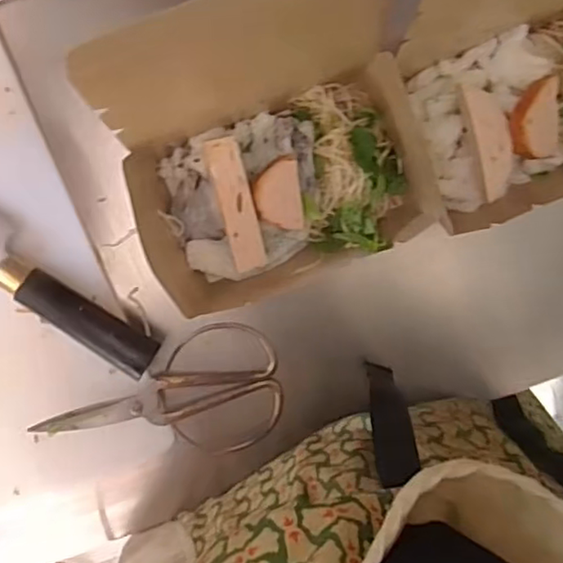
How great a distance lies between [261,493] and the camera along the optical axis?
415 mm

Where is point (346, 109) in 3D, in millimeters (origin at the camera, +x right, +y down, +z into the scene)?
(47, -125, 430)

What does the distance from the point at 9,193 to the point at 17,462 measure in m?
0.20

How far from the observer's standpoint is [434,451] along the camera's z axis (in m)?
0.37

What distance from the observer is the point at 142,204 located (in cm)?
40.0

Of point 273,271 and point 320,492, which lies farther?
point 273,271

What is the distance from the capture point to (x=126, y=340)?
0.44 m

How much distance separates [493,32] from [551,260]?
30.4cm

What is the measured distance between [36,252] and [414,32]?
1.046ft

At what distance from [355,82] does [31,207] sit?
0.848ft

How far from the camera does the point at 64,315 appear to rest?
17.47 inches

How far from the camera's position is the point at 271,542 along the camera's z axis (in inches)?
10.12

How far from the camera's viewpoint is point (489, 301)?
708 mm

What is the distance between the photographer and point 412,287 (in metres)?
0.75

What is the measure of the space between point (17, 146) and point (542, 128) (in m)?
0.38

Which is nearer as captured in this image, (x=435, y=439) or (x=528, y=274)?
(x=435, y=439)

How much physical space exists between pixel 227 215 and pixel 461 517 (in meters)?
0.23

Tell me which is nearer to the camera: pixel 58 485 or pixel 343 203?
pixel 343 203

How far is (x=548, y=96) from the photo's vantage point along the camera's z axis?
1.357ft

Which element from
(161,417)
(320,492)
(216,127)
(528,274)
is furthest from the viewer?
(528,274)

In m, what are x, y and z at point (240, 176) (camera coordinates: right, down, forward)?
(-0.028, -0.073, 0.411)

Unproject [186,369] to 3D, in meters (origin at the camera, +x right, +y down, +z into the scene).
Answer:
(-0.074, 0.065, 0.483)

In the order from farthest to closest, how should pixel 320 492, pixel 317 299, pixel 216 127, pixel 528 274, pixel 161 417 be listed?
pixel 317 299
pixel 528 274
pixel 161 417
pixel 216 127
pixel 320 492
